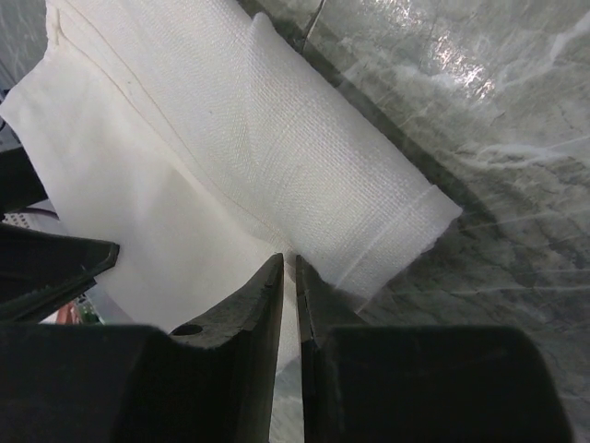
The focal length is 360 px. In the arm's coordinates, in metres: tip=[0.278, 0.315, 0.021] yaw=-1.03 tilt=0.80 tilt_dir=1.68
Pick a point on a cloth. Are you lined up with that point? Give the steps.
Cloth: pixel (185, 140)
Where the gripper would land if it went straight down: (288, 264)
Gap right in the picture: about -0.053 m
Gap up in the picture: about 0.041 m
Picture right, in the arm's axes = (cos(yaw), sin(yaw)) = (cos(-1.03), sin(-1.03)) = (0.515, -0.857)
Picture up, in the arm's axes = (-sin(yaw), cos(yaw)) = (0.857, 0.515)
Move = gap right * picture right + gap up * picture up = -0.053 * (0.515, -0.857) + 0.041 * (0.857, 0.515) = (0.008, 0.067) m
New position = tip + move = (0.278, 0.315) + (0.008, 0.067) = (0.286, 0.382) m
Distance to move = sqrt(0.008^2 + 0.067^2) = 0.067 m
Lined up (within 0.02 m)? 0.067 >= 0.02, so no
